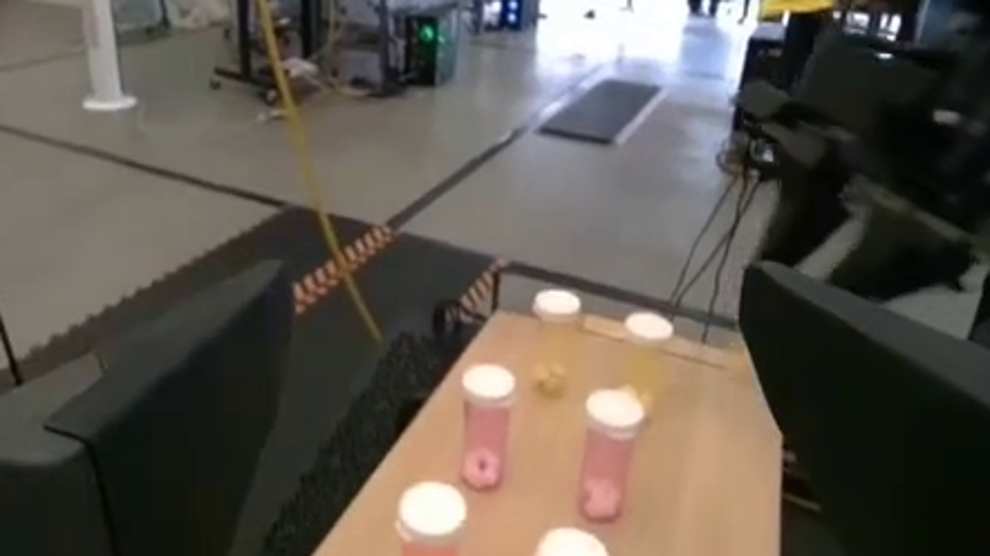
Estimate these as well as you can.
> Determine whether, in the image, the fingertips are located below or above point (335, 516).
Above.
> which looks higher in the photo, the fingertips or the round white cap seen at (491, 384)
The fingertips.
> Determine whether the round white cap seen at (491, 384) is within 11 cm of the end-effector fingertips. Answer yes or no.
No.
